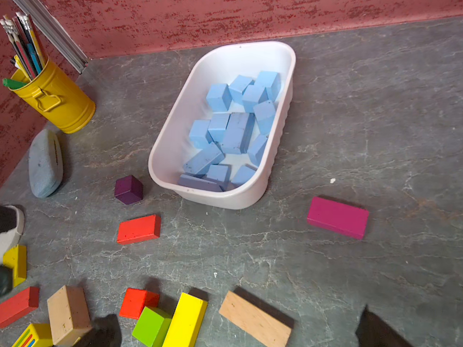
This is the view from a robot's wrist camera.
[INFO] range to the plain wooden block at 246,316 (centimeters): 25.4
[INFO] length estimate for the plain wooden block at 246,316 (centimeters): 7.3
[INFO] distance from camera to the small blue block at 219,94 (centimeters): 39.6
